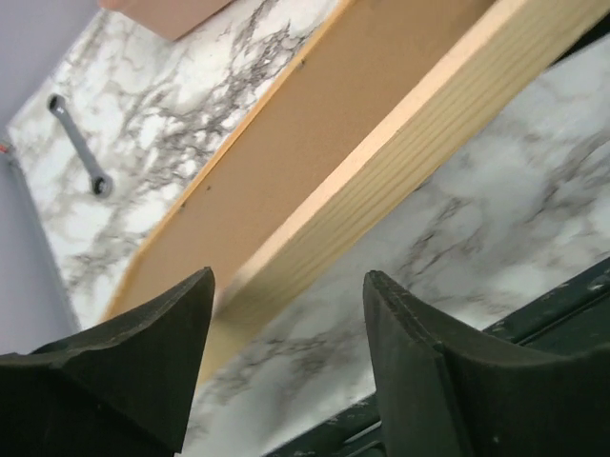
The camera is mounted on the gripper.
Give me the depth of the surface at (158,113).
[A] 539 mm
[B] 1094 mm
[A] 539 mm
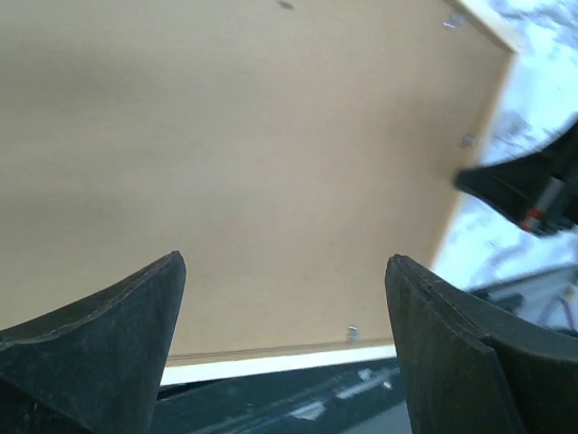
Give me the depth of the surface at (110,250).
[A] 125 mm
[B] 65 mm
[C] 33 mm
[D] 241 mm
[D] 241 mm
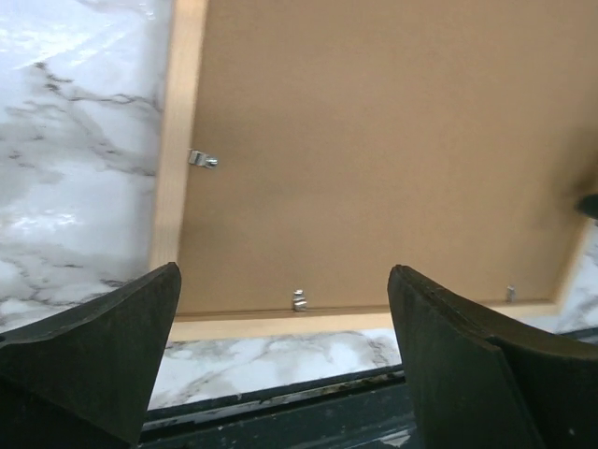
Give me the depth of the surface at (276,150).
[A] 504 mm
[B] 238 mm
[B] 238 mm
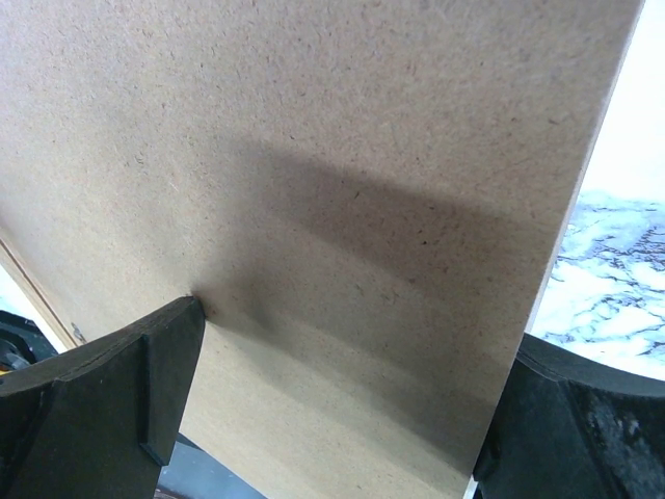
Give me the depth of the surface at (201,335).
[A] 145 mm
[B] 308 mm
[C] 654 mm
[A] 145 mm
